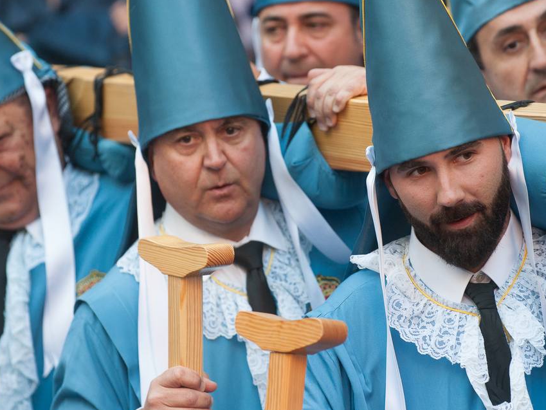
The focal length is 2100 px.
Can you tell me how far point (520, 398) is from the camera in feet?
17.9

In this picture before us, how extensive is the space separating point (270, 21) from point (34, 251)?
151cm

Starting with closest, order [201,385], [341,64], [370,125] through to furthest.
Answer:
[201,385] < [370,125] < [341,64]

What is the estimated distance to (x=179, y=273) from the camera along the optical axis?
17.6 feet

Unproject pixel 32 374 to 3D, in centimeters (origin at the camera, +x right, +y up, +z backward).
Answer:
(-89, -63, -784)

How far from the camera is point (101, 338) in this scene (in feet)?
21.3

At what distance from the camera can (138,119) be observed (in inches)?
269

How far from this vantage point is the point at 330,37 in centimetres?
856

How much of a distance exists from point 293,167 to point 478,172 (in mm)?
1453

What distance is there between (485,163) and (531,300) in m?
0.47

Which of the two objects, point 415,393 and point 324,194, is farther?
point 324,194

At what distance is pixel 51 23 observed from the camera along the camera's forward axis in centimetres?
1257

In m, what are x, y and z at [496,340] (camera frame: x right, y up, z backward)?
(0.60, -0.36, -5.62)

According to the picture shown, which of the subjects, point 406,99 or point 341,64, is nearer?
point 406,99

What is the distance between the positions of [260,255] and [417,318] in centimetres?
123

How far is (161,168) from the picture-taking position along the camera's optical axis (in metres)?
6.79

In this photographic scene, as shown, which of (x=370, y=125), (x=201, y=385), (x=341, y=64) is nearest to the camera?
(x=201, y=385)

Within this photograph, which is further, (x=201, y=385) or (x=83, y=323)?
(x=83, y=323)

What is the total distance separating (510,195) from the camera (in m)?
5.79

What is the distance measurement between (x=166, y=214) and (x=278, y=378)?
236 centimetres

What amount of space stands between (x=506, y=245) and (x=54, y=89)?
3.12 m

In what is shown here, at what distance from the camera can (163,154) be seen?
6.75 metres

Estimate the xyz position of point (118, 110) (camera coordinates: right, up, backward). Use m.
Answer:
(-0.60, 0.37, -8.17)
